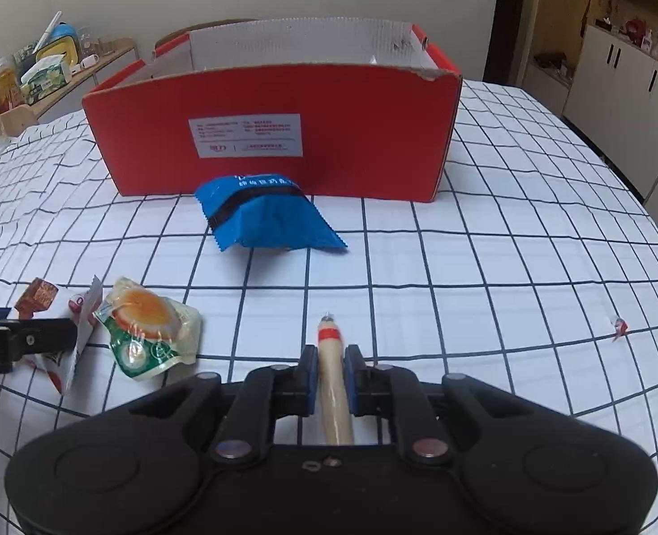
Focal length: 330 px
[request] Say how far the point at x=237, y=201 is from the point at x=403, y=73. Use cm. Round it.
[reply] 12
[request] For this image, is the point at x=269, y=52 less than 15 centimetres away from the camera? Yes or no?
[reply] No.
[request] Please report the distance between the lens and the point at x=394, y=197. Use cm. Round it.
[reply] 24
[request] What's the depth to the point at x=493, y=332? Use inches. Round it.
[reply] 7
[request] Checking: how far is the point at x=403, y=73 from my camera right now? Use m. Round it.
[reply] 0.16
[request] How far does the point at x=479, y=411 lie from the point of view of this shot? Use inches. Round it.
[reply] 3
